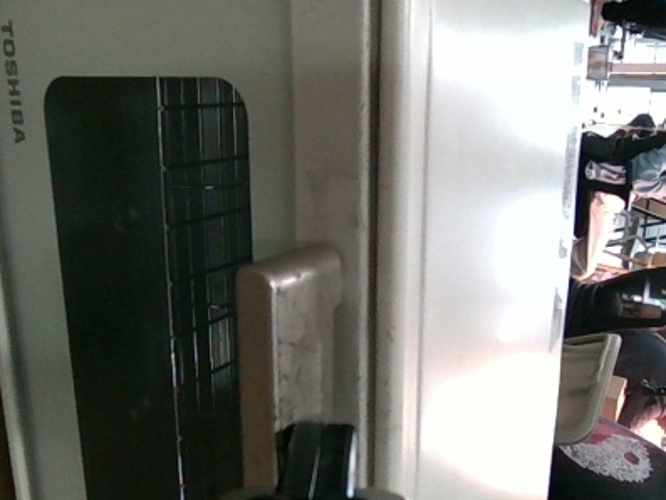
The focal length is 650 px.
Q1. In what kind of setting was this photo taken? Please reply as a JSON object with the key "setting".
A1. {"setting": "indoor room with people in the background"}

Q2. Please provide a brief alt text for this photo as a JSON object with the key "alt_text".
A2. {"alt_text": "Sideways close-up of a Toshiba appliance with a dark window and a metallic handle"}

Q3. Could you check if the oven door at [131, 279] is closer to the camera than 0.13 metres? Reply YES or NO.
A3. NO.

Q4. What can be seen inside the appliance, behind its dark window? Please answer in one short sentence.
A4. A wire rack is inside the appliance, behind the dark window.

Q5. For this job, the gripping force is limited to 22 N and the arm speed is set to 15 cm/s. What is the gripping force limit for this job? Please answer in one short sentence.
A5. The gripping force limit is 22 N.

